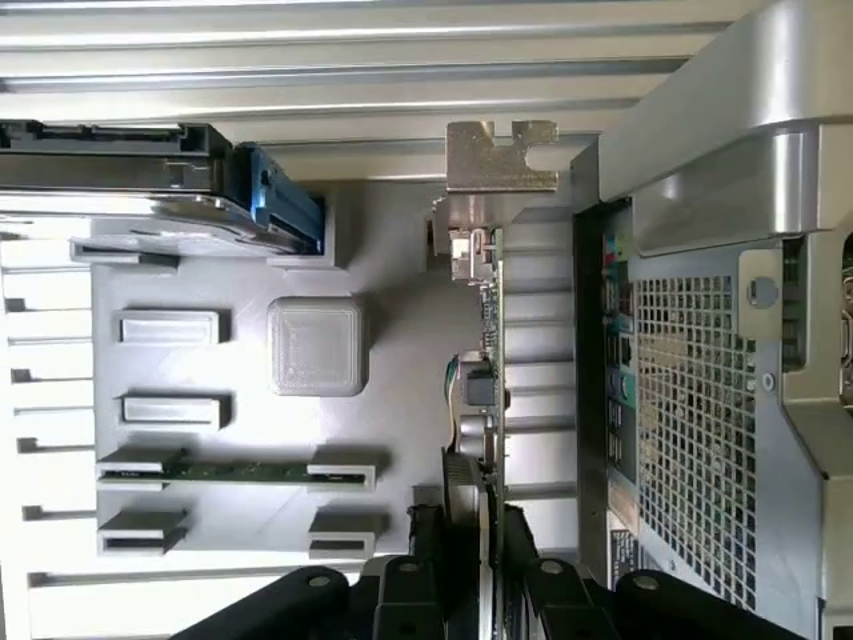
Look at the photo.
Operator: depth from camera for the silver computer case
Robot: Roughly 0.153 m.
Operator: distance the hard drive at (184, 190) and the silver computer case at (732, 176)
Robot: Roughly 0.155 m.
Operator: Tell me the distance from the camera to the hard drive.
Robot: Roughly 0.137 m.
